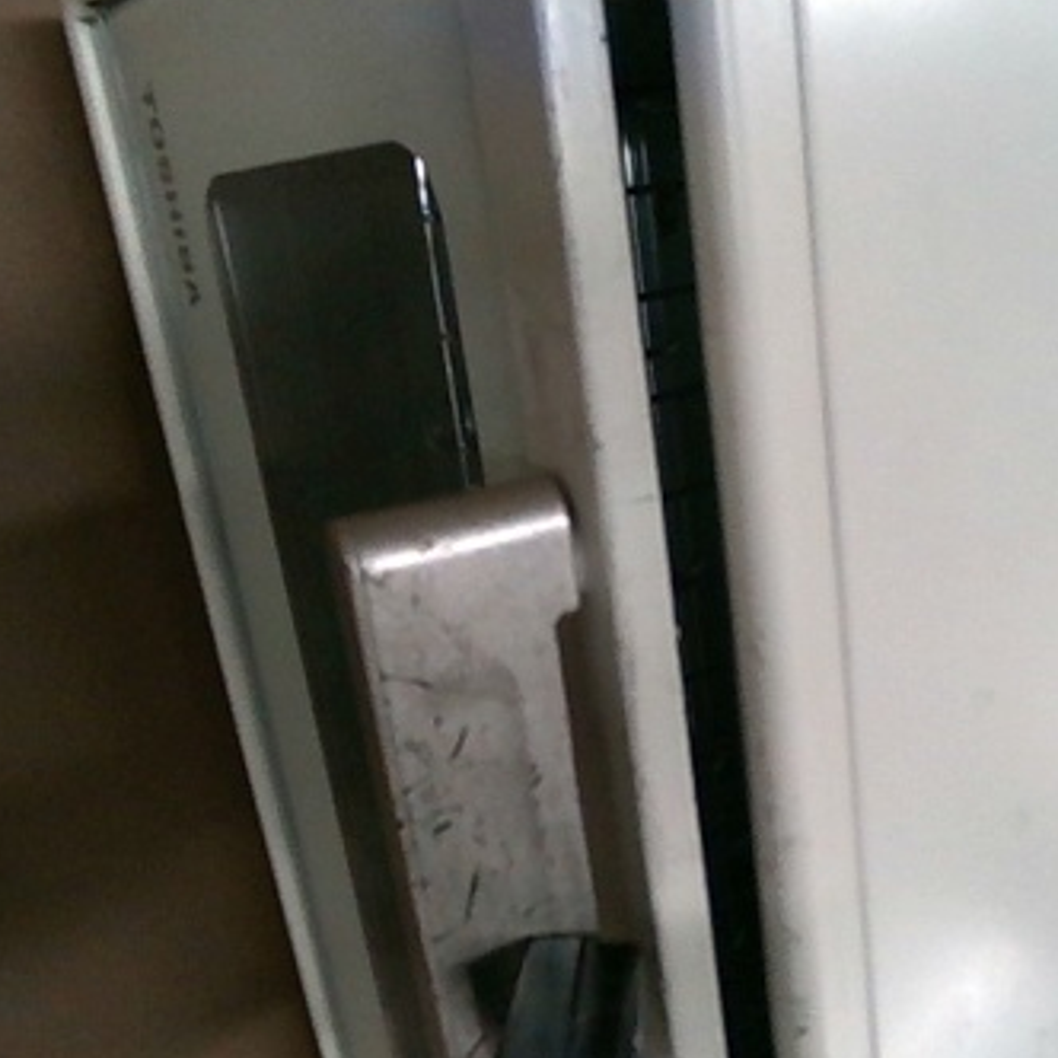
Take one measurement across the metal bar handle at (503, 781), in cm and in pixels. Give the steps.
True size ~ 5.3 cm
Opposite edges: (444, 499), (536, 933)
Apparent size = sqrt((536 - 444)**2 + (933 - 499)**2) = 444 px
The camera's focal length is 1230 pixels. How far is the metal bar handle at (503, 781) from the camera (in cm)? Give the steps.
Depth = focal length * true size / apparent size = 1230 * 5.3 / 444 = 14.7 cm
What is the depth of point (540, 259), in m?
0.13
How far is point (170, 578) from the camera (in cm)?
30.0
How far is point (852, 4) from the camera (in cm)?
13.4
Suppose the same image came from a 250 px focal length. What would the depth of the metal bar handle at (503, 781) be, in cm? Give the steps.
Depth = focal length * true size / apparent size = 250 * 5.3 / 444 = 3.0 cm
